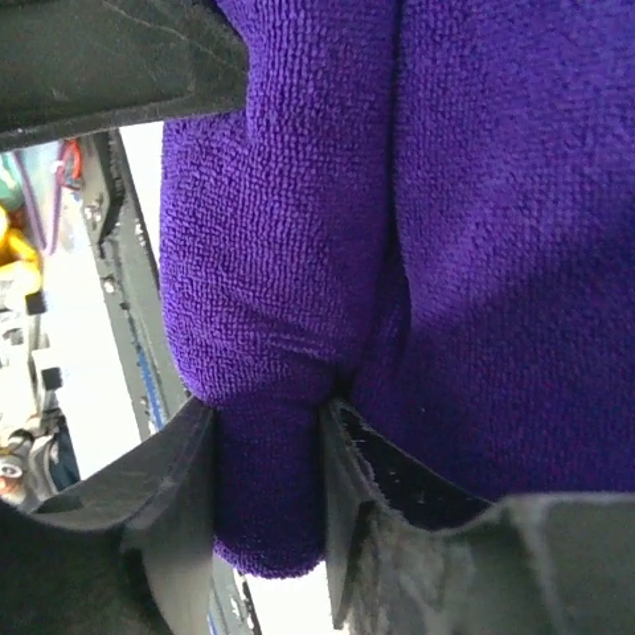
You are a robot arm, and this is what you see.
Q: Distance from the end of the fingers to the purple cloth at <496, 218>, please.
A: 0.073 meters
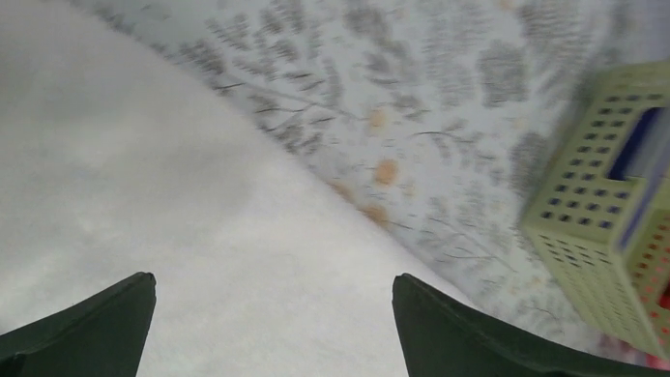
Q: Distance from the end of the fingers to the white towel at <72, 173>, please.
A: 0.110 meters
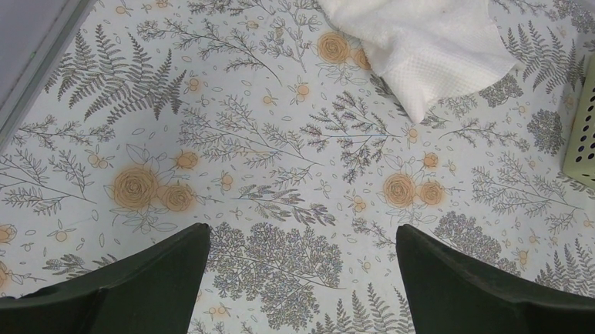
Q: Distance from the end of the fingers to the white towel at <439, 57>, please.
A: 0.280 meters
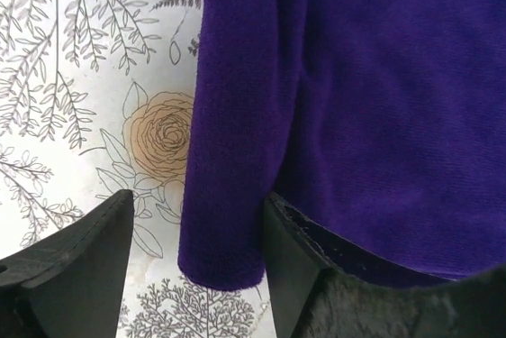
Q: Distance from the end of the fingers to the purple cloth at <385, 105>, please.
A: 0.086 meters
